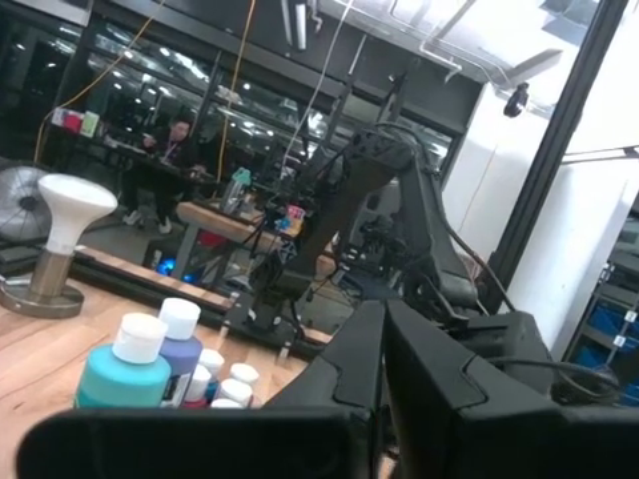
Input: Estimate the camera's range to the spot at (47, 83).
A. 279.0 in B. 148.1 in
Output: B. 148.1 in
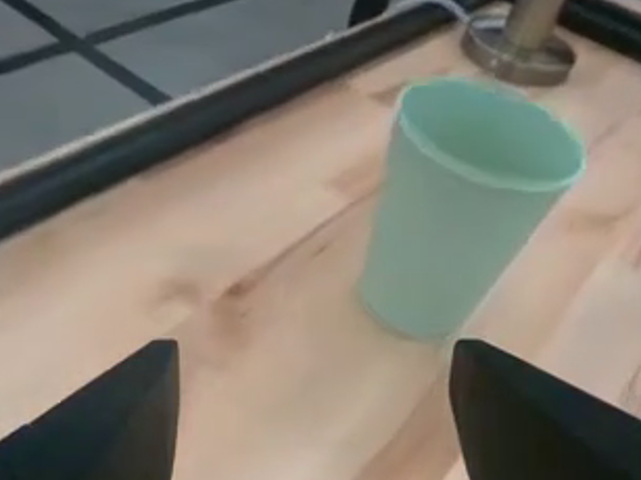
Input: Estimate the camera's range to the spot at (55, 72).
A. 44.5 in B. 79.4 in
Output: B. 79.4 in
